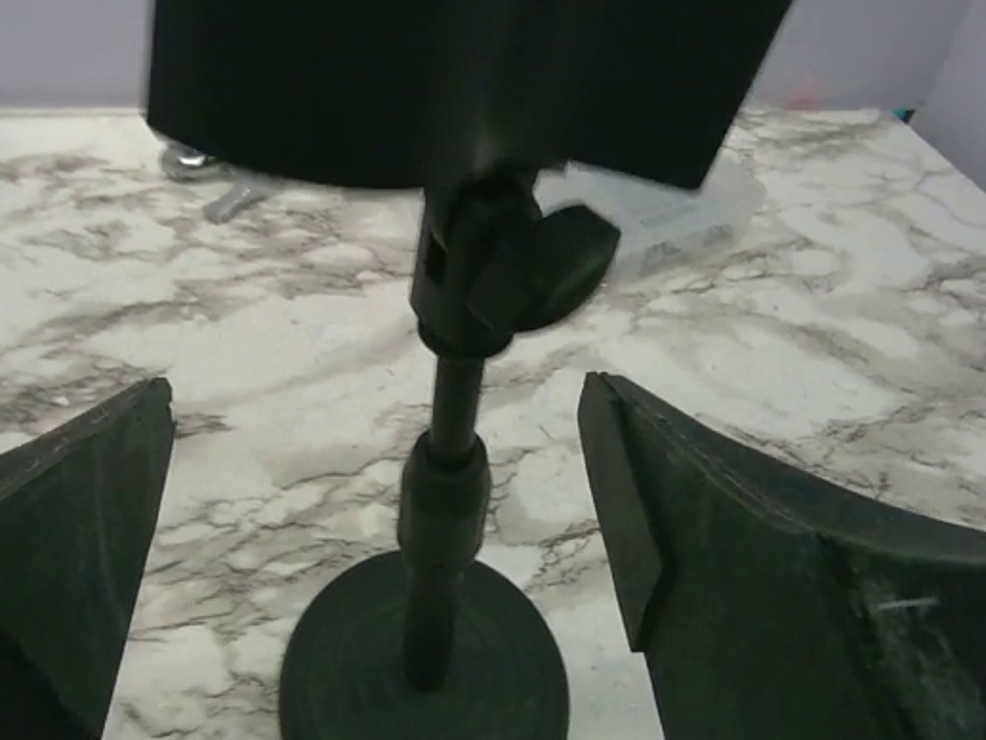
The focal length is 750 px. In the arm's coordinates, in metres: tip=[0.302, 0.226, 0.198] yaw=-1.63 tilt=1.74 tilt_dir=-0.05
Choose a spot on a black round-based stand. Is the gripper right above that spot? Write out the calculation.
Black round-based stand: pixel (349, 698)
Going straight down, the gripper lands at: (374, 734)
Gap right in the picture ≈ -0.010 m
Gap up in the picture ≈ 0.012 m
Picture right, in the arm's axes = (cos(yaw), sin(yaw)) = (cos(-1.63), sin(-1.63)) = (-0.059, -0.998)
Picture up, in the arm's axes = (-sin(yaw), cos(yaw)) = (0.998, -0.059)
Move = gap right * picture right + gap up * picture up = -0.010 * (-0.059, -0.998) + 0.012 * (0.998, -0.059) = (0.013, 0.009) m
Goal = tip + move = (0.302, 0.226) + (0.013, 0.009) = (0.315, 0.235) m
Length of the move = sqrt(0.013^2 + 0.009^2) = 0.016 m
Lined up (within 0.02 m)? 0.016 < 0.02, so yes
